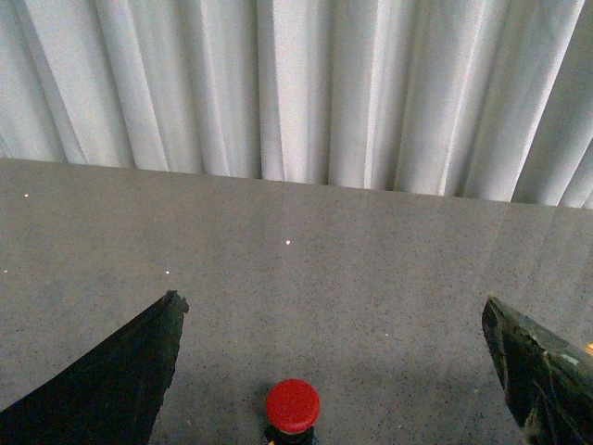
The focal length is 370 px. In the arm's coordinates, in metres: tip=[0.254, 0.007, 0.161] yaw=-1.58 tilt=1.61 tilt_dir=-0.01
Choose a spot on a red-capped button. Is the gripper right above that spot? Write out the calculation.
Red-capped button: pixel (294, 406)
Spot straight below the gripper: below the picture
Error right in the picture: about -0.006 m
Error up in the picture: about 0.085 m
Picture right, in the arm's axes = (cos(yaw), sin(yaw)) = (cos(-1.58), sin(-1.58)) = (-0.009, -1.000)
Picture up, in the arm's axes = (-sin(yaw), cos(yaw)) = (1.000, -0.009)
Move = error right * picture right + error up * picture up = -0.006 * (-0.009, -1.000) + 0.085 * (1.000, -0.009) = (0.085, 0.005) m
Target = tip + move = (0.254, 0.007) + (0.085, 0.005) = (0.339, 0.012) m
Length of the move = sqrt(0.085^2 + 0.005^2) = 0.085 m
Lined up (within 0.02 m)? 0.085 >= 0.02, so no
